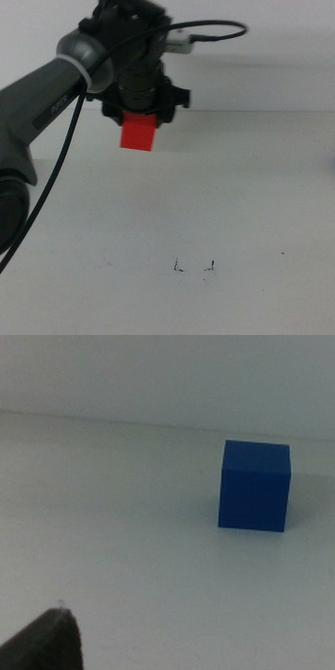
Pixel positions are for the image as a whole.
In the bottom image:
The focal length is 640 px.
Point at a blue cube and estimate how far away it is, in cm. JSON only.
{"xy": [254, 486], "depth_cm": 46.7}
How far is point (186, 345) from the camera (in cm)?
60.8
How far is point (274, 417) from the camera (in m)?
0.640
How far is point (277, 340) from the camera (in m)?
0.602
